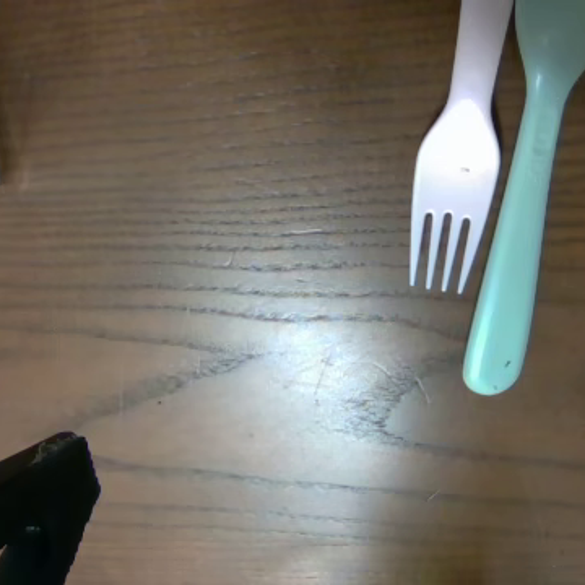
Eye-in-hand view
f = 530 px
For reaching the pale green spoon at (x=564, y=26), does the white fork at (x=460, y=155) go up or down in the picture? up
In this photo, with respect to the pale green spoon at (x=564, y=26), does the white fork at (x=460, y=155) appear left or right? left
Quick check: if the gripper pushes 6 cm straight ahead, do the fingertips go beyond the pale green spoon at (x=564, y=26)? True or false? false
